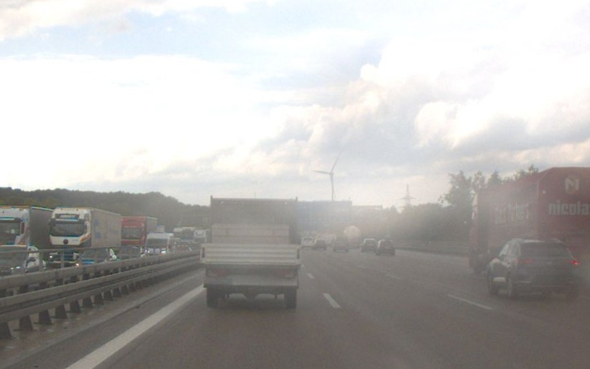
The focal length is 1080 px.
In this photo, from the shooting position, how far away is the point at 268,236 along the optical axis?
22.7 meters

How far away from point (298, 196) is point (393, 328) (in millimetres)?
6114

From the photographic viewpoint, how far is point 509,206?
43481 mm

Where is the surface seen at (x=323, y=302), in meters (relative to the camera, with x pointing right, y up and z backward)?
(0.66, -2.59, -24.75)

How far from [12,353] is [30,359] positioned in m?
0.26

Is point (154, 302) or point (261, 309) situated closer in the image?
point (261, 309)

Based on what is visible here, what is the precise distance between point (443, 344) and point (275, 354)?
2728 millimetres

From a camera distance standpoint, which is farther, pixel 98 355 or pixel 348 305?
pixel 348 305

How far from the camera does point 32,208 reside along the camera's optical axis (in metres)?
74.5

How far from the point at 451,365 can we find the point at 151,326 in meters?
6.65

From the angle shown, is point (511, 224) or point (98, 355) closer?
point (98, 355)

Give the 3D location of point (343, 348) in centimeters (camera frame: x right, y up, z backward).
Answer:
(66, -212, -1453)

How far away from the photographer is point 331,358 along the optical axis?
43.6 feet

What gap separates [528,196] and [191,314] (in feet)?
65.7

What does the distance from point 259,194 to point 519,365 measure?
453 inches

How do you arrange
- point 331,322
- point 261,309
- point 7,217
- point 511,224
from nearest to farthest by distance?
point 331,322 → point 261,309 → point 511,224 → point 7,217

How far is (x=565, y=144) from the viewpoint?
37.7 meters

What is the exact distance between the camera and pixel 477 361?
1286 cm

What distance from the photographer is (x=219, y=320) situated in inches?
747

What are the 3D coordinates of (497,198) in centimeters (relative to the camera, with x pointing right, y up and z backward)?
(863, -59, -4585)

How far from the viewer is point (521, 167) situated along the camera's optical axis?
37810 mm

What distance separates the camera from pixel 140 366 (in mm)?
12245

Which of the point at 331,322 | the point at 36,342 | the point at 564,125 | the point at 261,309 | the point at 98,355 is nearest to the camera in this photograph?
the point at 98,355
